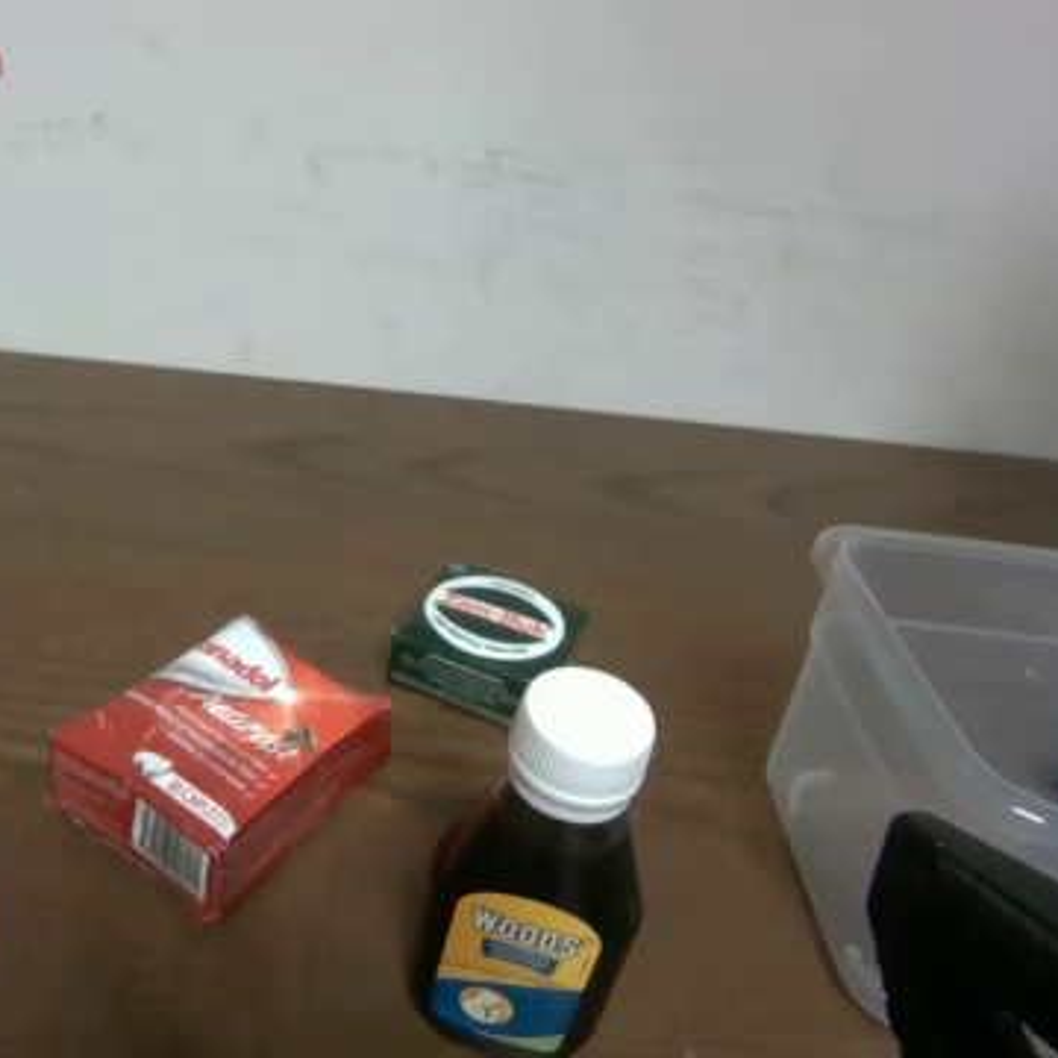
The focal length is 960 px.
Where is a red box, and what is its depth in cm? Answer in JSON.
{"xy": [204, 768], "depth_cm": 28.1}
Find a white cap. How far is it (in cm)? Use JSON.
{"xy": [583, 733], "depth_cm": 20.3}
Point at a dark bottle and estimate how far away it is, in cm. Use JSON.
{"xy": [530, 921], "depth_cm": 22.2}
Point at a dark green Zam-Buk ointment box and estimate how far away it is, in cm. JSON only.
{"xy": [492, 630], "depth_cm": 37.2}
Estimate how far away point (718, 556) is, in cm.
49.5
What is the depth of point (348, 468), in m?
0.530
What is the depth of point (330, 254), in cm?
57.3
